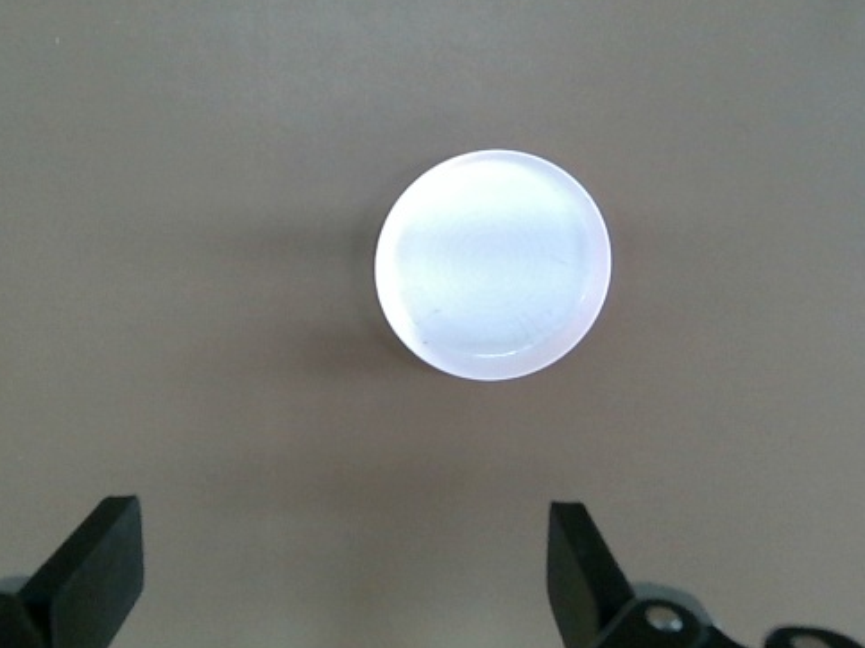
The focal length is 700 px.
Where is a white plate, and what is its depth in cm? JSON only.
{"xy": [493, 249], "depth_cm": 55.5}
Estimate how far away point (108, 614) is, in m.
0.134
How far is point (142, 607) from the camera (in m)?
0.626
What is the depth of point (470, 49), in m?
0.525
